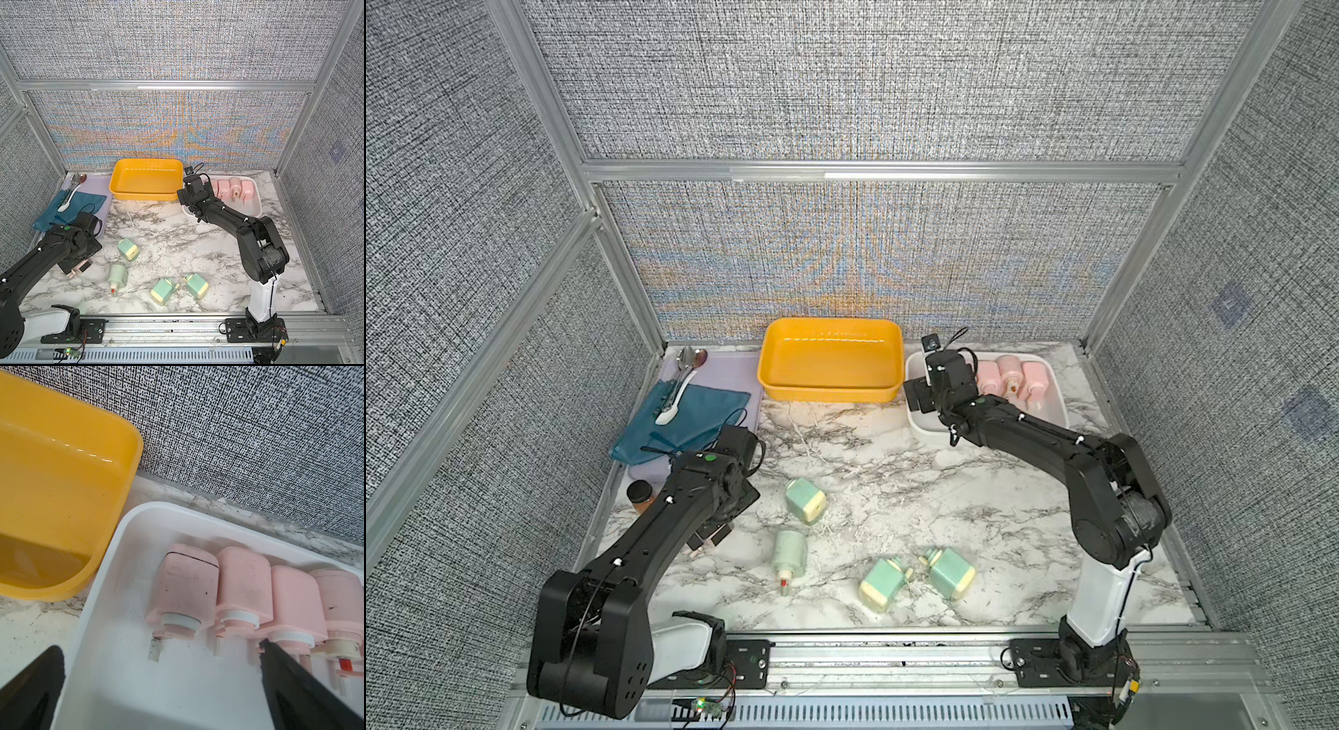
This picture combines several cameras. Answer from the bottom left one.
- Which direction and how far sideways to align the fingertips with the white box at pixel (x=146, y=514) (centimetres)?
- Probably 2 centimetres left.
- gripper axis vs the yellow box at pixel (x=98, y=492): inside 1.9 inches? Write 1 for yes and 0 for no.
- 0
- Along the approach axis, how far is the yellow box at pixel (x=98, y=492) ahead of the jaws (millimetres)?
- The yellow box at pixel (x=98, y=492): 246 millimetres.
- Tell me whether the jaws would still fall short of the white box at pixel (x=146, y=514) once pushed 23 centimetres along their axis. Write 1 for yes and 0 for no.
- 0
